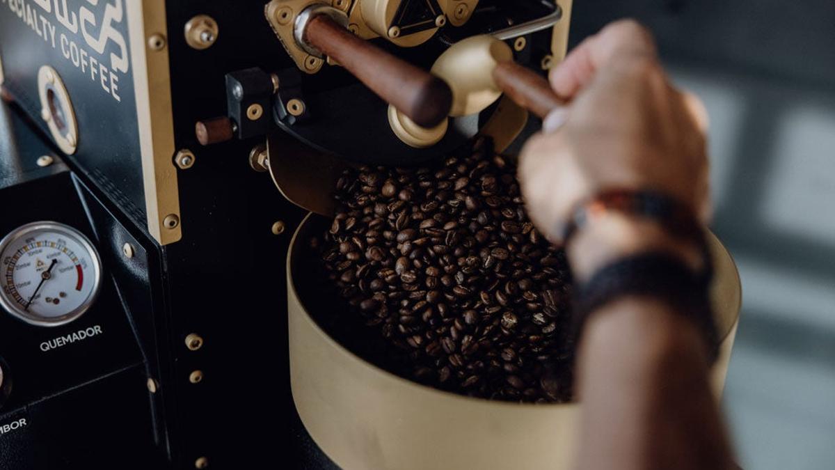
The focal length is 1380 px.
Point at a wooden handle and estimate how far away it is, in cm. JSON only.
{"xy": [383, 72], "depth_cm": 78.0}
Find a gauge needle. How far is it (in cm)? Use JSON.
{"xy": [42, 280], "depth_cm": 92.9}
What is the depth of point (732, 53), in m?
1.371
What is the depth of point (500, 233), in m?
0.924
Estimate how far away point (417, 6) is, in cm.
90.0
